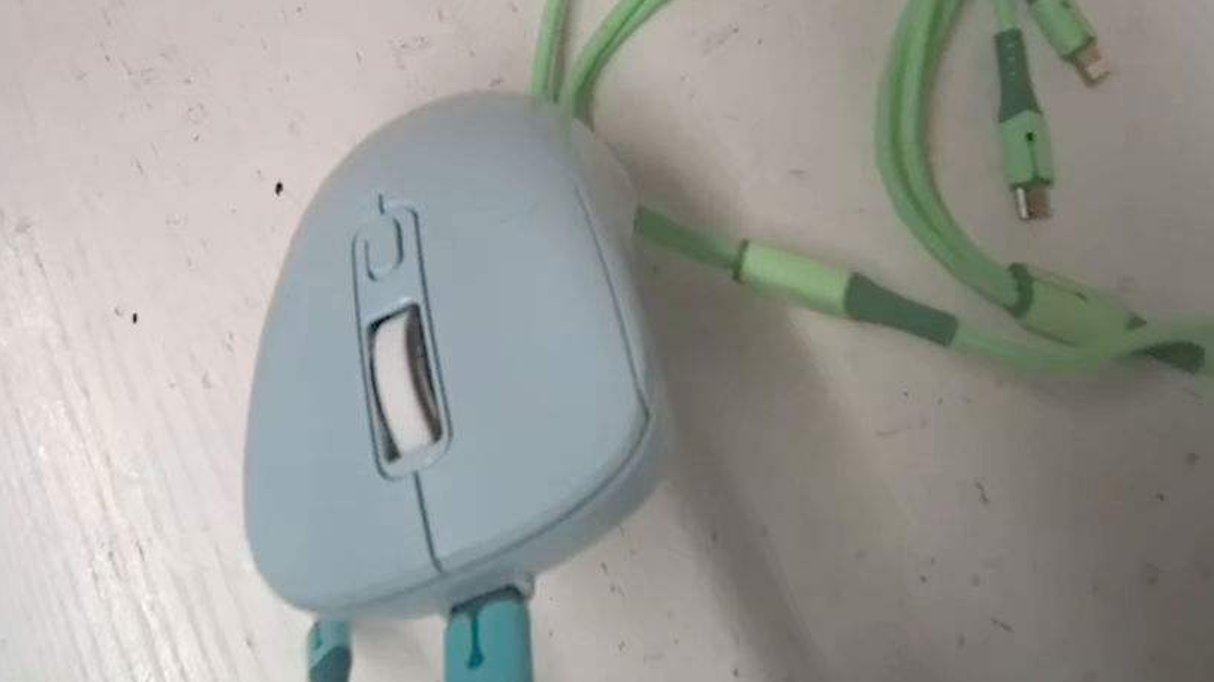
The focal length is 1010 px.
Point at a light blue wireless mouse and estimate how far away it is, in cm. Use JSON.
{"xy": [455, 389], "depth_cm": 12.7}
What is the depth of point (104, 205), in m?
0.215
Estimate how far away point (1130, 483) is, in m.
0.214
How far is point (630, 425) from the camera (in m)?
0.122
